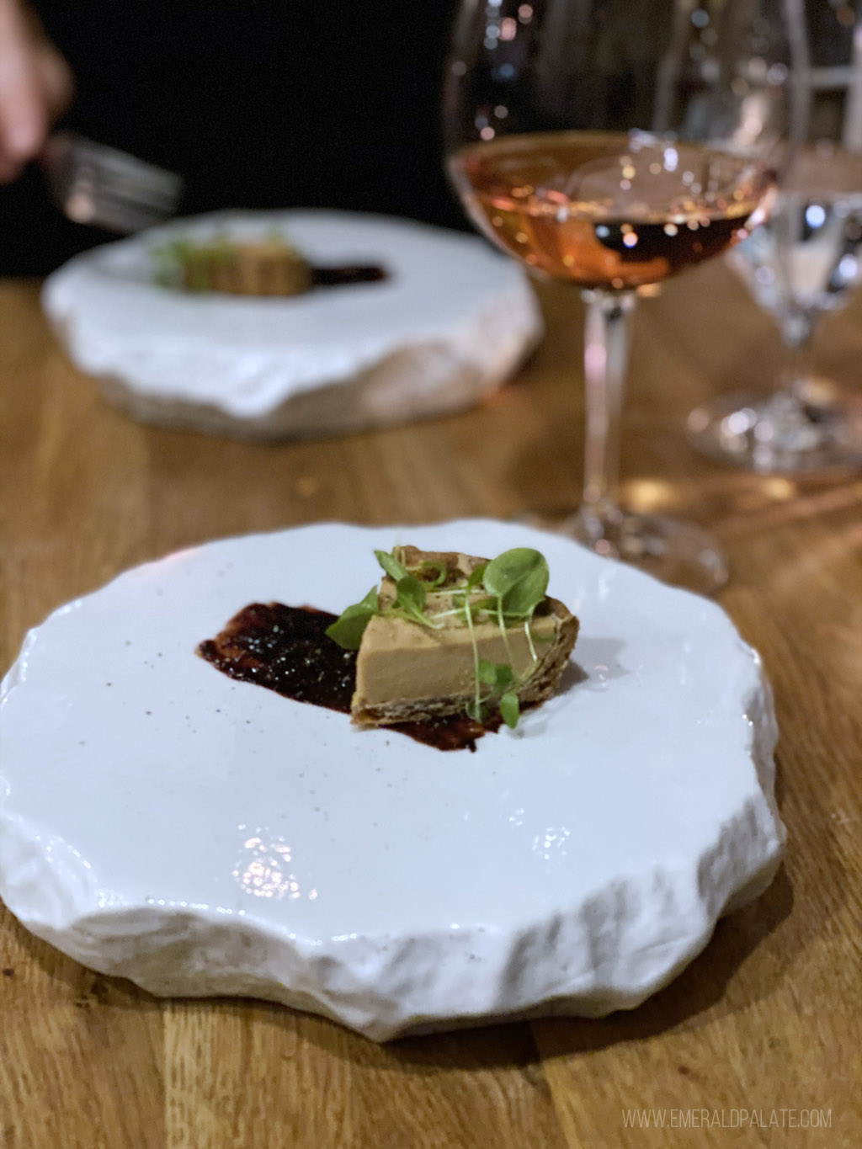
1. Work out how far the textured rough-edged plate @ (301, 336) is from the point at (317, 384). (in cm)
Roughly 3.3 centimeters.
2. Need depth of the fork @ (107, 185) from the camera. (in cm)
95.7 centimeters, roughly.
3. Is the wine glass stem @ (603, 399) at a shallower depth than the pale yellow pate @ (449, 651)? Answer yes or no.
No.
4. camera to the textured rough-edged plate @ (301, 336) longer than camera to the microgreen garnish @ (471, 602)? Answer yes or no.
Yes.
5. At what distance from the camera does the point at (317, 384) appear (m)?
Roughly 0.814 meters from the viewpoint.
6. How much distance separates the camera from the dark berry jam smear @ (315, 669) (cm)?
The dark berry jam smear @ (315, 669) sits about 55.9 centimeters away.
